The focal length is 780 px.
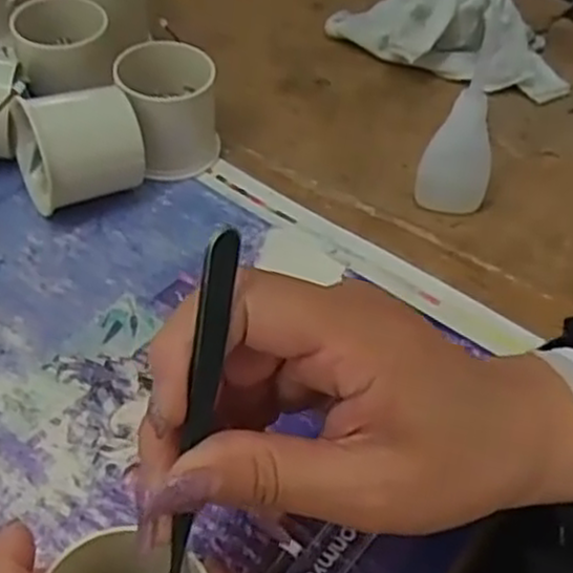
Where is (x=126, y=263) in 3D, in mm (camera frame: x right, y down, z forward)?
(-76, -11, 367)

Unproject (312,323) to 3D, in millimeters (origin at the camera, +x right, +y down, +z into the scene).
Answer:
(6, 9, 196)

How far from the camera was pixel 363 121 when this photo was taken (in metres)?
0.462

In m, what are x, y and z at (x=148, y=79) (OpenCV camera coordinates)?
(-0.074, -0.111, 0.416)

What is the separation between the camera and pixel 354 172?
42.9 centimetres

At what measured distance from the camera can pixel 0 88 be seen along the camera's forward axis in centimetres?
37.7

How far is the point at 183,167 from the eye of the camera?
0.410 metres

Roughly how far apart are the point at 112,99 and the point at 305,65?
161 millimetres

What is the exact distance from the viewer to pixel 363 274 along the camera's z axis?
1.233ft

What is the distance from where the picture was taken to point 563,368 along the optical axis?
0.258 m

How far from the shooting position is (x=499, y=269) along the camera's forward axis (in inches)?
14.99

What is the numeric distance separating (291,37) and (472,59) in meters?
0.117

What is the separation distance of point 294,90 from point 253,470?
1.037 feet

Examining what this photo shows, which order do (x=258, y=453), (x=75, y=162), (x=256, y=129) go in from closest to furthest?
(x=258, y=453) → (x=75, y=162) → (x=256, y=129)

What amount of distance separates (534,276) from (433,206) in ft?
0.207

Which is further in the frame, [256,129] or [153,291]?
[256,129]

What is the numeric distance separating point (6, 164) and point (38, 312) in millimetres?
99

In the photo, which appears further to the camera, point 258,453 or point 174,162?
point 174,162

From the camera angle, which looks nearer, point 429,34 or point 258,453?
point 258,453

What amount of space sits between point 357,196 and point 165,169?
10.1 cm

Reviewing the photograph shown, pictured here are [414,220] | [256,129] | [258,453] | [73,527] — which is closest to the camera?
[258,453]

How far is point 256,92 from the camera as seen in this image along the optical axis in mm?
472

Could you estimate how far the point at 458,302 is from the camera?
14.37 inches
